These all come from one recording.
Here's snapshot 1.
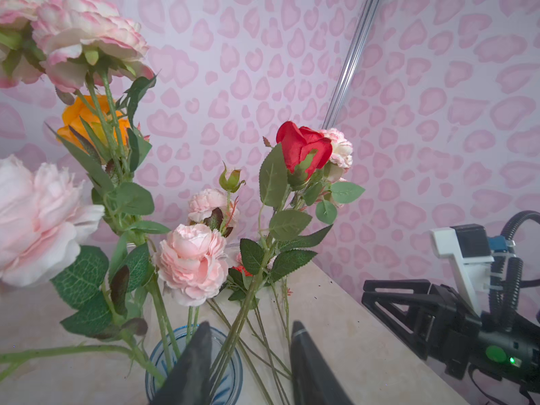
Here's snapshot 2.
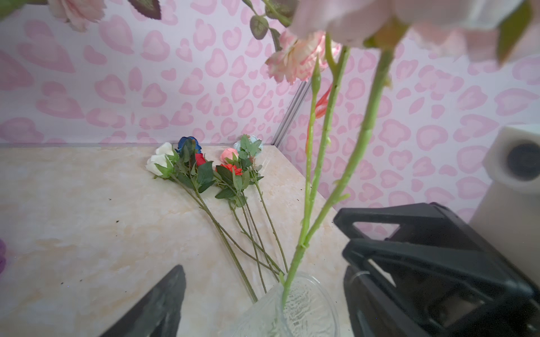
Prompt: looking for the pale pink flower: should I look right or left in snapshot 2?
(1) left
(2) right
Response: (1) left

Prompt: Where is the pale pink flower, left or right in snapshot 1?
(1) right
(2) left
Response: (2) left

